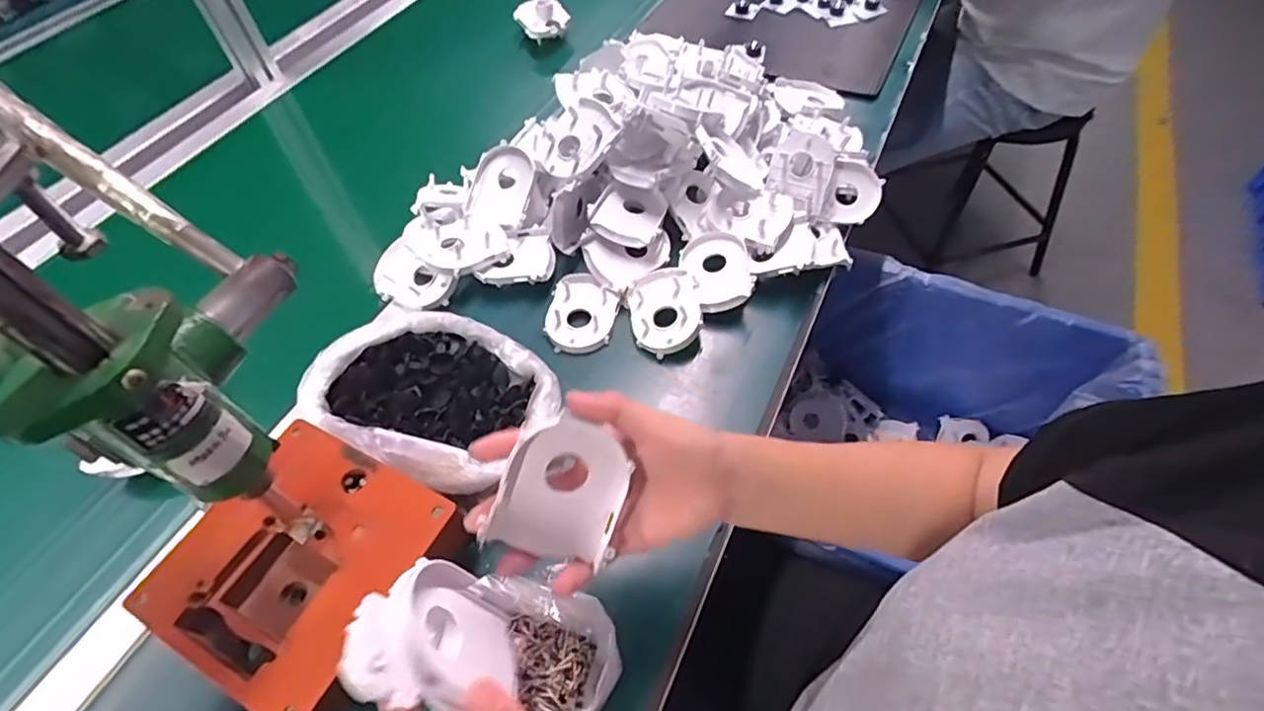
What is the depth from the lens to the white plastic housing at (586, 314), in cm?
57.7
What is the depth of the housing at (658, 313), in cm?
56.5
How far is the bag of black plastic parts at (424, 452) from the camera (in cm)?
49.4
